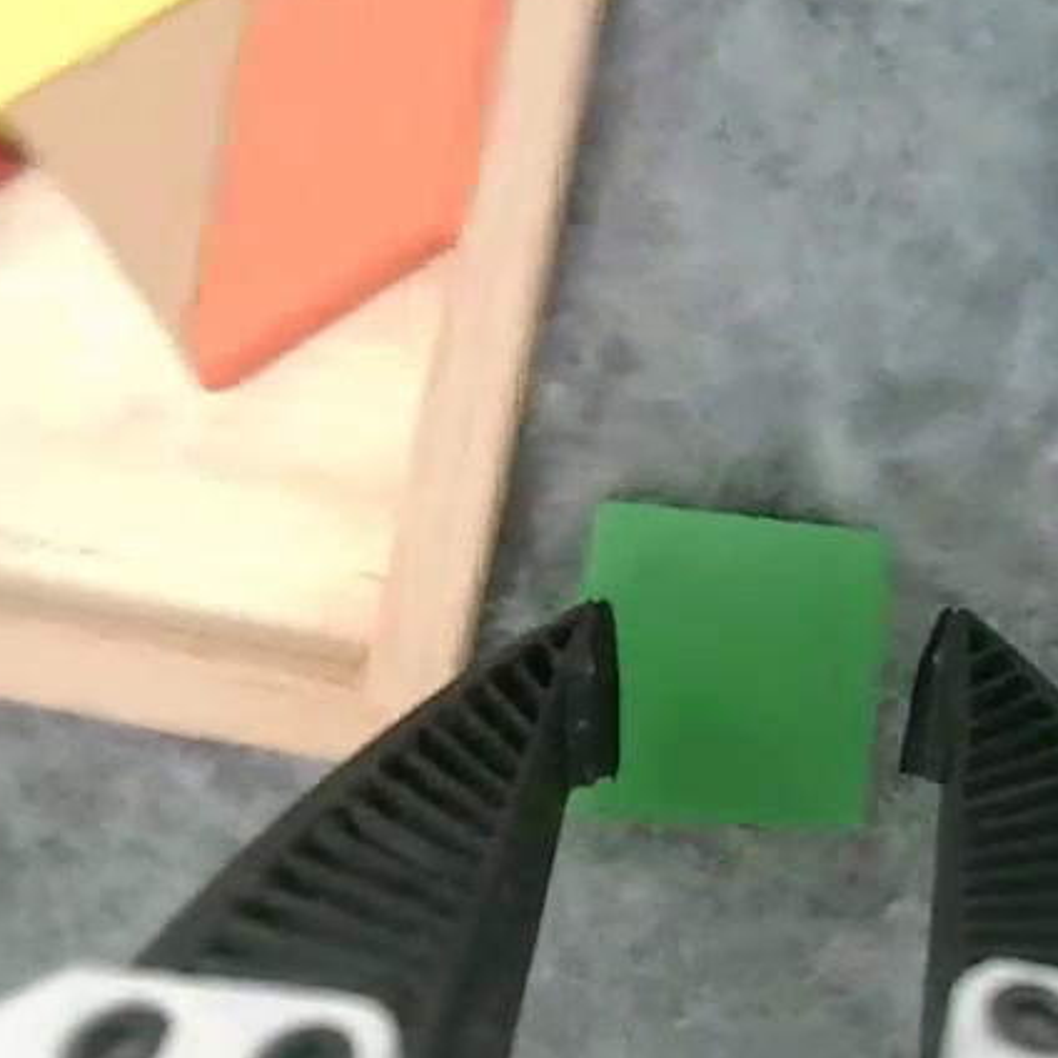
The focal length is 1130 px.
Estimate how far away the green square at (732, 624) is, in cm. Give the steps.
Actual span ≈ 3.6 cm
Opposite edges: (725, 823), (737, 516)
Span in pixels = √((737 - 725)² + (823 - 516)²) = 307 px
Depth = focal length × actual span / span in pixels = 1130 × 3.6 / 307 = 13.3 cm
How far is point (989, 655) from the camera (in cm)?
11.6
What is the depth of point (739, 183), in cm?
14.5
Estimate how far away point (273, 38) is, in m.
0.133
